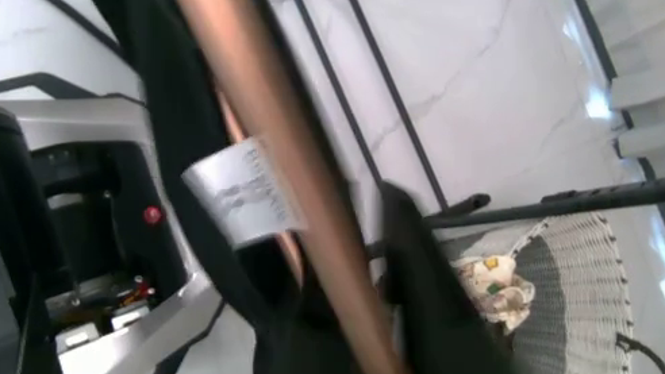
Checking: how far is the spot at pixel (545,138) from my camera right now? Give it in m. Digits only.
1.29

What depth would a depth sensor at the camera report for the spot at pixel (545,112)? Give it in m. Digits only.
1.30

Say the depth of the spot at pixel (392,131). Give it in m. Digits only.
1.16

The spot at pixel (626,115) is how far from the spot at pixel (545,138)? Give it in m. Digits only.
0.27

Find the distance between the spot at pixel (392,131) and the spot at pixel (662,209). Give it in m. Digits only.
0.91

From where this photo was taken, how far away is the spot at pixel (662,209)? Give it in m. Digits only.
1.34

